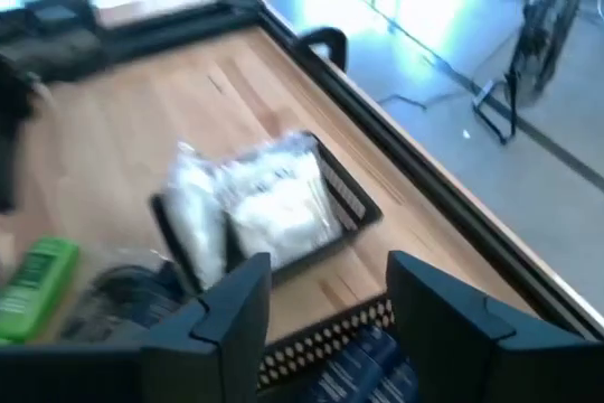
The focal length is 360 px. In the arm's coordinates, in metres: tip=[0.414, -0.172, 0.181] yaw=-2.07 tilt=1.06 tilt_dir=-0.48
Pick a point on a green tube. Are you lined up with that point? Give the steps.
Green tube: pixel (28, 298)
Spot straight below the gripper: (323, 388)
Gap right in the image ~ -0.220 m
Gap up in the image ~ 0.061 m
Image right, in the arm's axes = (cos(yaw), sin(yaw)) = (cos(-2.07), sin(-2.07)) = (-0.479, -0.878)
Image up, in the arm's axes = (-sin(yaw), cos(yaw)) = (0.878, -0.479)
Move = gap right * image right + gap up * image up = -0.220 * (-0.479, -0.878) + 0.061 * (0.878, -0.479) = (0.159, 0.164) m
Target = tip + move = (0.414, -0.172) + (0.159, 0.164) = (0.573, -0.008) m
Length of the move = sqrt(0.159**2 + 0.164**2) = 0.228 m
Lined up (within 0.02 m)? 0.228 >= 0.02, so no
